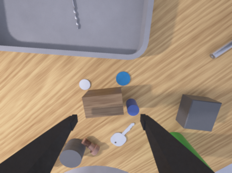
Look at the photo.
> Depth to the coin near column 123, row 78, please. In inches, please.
Its depth is about 7.6 in.
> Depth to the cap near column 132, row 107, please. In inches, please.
Its depth is about 6.9 in.
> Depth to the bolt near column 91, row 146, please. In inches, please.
Its depth is about 8.4 in.
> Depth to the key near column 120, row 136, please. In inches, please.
Its depth is about 8.6 in.
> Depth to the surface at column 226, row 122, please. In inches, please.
Its depth is about 8.4 in.
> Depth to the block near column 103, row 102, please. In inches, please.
Its depth is about 6.5 in.
